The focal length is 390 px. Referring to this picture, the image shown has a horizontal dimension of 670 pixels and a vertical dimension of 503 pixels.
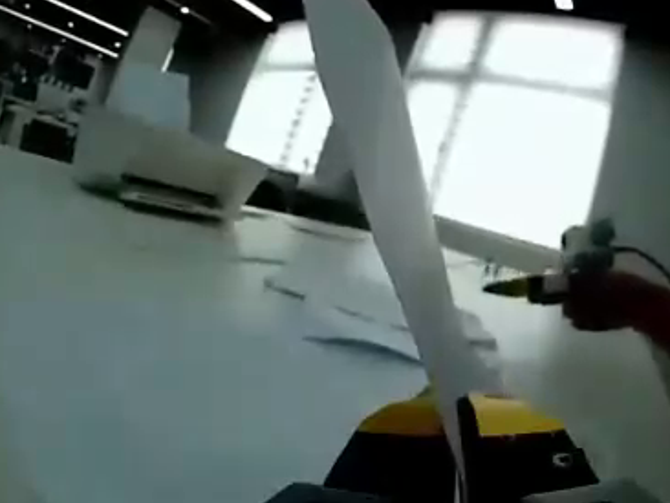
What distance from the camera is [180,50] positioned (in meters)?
5.961

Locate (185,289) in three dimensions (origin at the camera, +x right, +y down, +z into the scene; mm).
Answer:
(-149, 39, 359)

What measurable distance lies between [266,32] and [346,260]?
15.932 feet

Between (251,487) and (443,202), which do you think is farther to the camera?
(443,202)

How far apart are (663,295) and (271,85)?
454.2 centimetres

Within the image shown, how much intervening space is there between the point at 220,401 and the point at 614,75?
294.7 cm

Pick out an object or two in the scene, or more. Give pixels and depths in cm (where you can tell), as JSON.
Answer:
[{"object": "scattered sheets", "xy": [354, 306], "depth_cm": 48.1}, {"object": "wide white table", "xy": [70, 379]}]

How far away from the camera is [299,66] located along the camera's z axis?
13.120 feet

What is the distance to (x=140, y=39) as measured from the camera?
454.7 cm

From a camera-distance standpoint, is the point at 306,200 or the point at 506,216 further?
the point at 306,200

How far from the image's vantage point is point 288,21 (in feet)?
14.116

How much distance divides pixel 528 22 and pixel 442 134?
3.924 feet

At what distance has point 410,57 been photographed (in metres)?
3.032

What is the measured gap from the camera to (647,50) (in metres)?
1.797

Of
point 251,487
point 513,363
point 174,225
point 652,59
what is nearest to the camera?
point 251,487

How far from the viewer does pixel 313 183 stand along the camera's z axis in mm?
2892

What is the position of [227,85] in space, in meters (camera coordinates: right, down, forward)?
(-1.607, -2.190, 4.877)

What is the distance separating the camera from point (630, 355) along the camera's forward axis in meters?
0.511
